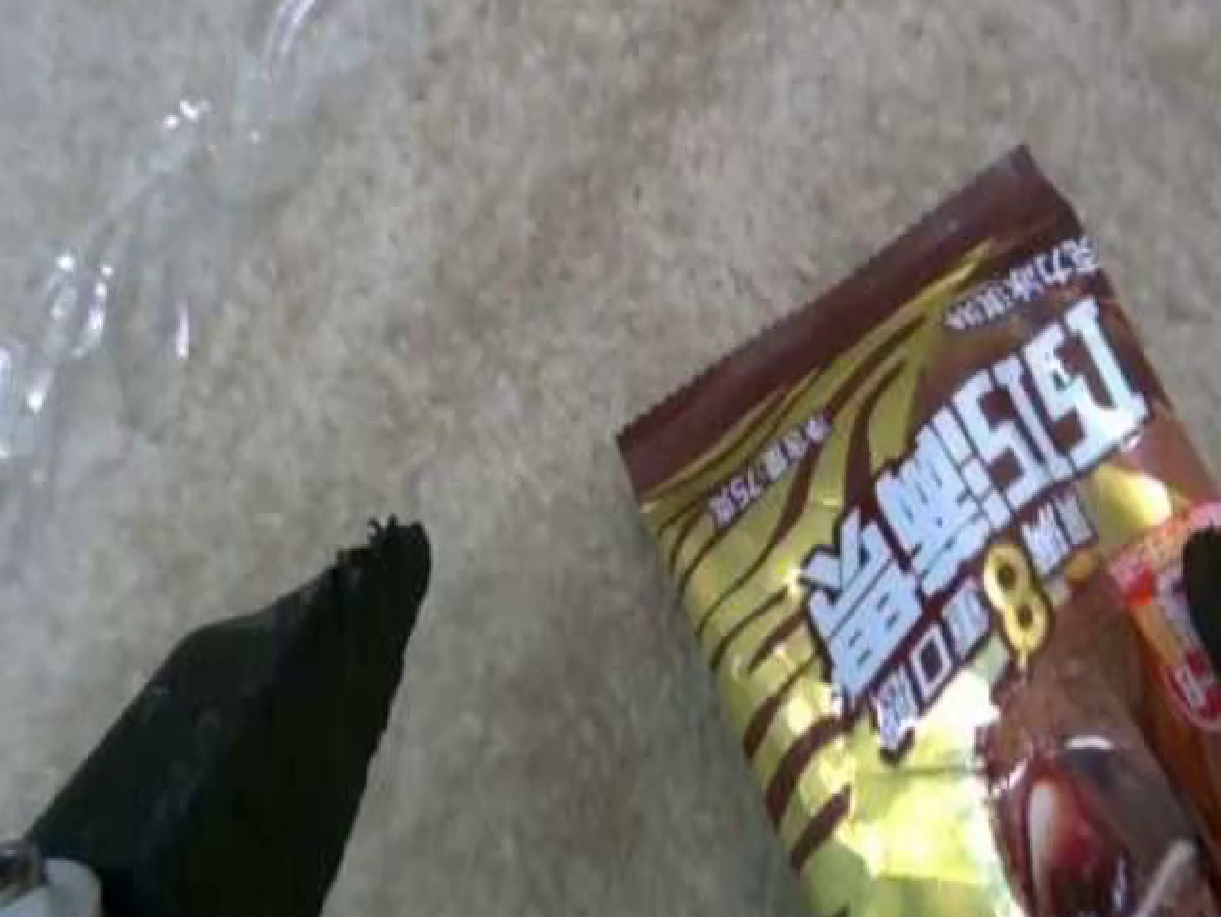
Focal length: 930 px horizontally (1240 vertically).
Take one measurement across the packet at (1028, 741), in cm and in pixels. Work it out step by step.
Physical size ~ 5.4 cm
Edge pixels: (782, 845), (1209, 665)
Size in pixels = sqrt((1209 - 782)**2 + (845 - 665)**2) = 463 px
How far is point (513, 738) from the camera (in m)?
0.147
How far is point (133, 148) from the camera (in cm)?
20.9
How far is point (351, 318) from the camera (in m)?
0.179
